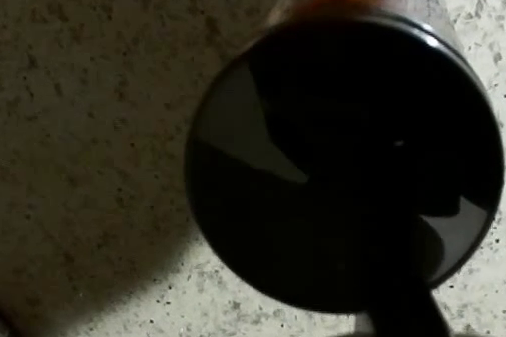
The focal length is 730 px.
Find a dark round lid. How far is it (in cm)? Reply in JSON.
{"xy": [344, 157], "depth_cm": 17.3}
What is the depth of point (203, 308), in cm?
46.3
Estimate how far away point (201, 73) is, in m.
0.391
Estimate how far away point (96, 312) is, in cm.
47.6
